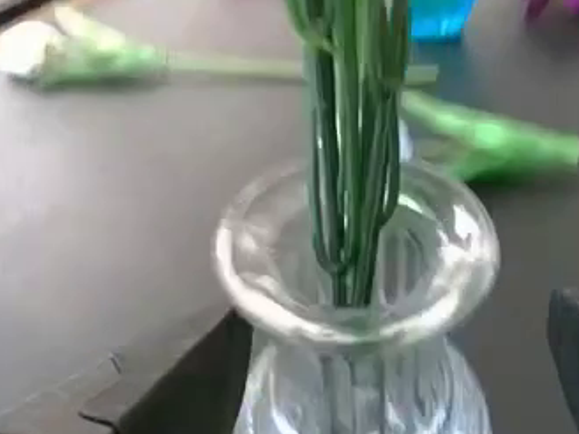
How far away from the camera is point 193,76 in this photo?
0.429 metres

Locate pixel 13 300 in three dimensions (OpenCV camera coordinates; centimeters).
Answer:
(-13.3, 4.1, 29.3)

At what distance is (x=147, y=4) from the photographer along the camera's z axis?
536 mm

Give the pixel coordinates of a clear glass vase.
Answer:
(355, 334)

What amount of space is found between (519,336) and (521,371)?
0.66 inches

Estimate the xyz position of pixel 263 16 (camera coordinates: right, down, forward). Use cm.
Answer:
(-2.0, -16.9, 48.6)

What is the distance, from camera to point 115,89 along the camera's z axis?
430 mm

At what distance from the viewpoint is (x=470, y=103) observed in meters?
0.358

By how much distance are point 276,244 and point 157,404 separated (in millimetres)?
41

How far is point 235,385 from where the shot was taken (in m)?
0.096

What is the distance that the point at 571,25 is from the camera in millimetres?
412

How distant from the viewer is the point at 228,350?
9.2 centimetres

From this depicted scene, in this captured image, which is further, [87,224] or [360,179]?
[87,224]

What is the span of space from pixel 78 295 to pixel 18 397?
0.177 ft

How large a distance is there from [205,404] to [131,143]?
316mm

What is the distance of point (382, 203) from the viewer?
9.6 centimetres

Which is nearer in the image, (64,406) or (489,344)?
(64,406)

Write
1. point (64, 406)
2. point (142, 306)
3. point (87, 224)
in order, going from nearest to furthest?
point (64, 406) → point (142, 306) → point (87, 224)
